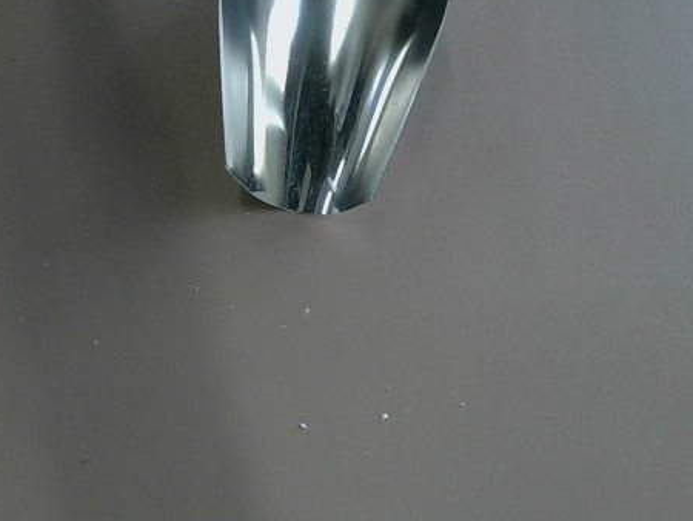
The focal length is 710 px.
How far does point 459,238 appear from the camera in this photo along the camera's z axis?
34.1cm

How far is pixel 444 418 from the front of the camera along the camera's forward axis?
34.4 cm

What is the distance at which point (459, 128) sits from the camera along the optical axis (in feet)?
1.114

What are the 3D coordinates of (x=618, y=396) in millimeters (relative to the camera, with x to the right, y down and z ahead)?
(131, 66, 346)

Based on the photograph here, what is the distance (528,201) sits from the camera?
341 mm

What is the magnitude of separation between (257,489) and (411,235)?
0.469 ft

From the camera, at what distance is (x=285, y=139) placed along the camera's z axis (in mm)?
319

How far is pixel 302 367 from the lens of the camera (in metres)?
0.341

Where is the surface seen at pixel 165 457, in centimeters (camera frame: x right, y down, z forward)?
(-8.7, 9.4, 34.1)

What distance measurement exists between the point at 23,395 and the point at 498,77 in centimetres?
27.2

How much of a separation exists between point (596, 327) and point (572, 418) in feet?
0.149

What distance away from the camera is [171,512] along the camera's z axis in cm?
34.2

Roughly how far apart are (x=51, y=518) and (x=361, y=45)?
26.6 centimetres

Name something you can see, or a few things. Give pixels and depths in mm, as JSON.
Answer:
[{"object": "scoop", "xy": [328, 48], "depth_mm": 314}]

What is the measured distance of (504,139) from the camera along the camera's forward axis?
1.116ft
